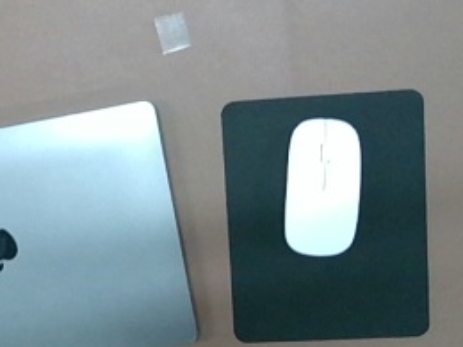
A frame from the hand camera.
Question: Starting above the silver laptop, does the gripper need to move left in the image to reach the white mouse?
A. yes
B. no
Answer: B.

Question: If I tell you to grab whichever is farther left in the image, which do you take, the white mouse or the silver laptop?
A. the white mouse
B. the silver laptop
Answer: B.

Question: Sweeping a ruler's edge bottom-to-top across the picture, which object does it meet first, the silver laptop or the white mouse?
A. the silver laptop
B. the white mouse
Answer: A.

